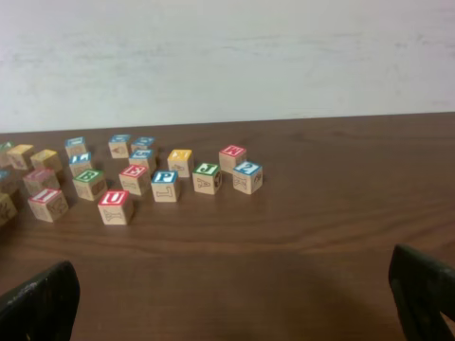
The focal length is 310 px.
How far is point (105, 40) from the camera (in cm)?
54.9
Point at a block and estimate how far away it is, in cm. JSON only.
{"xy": [117, 209], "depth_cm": 36.1}
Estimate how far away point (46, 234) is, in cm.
36.6
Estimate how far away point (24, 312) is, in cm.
6.8
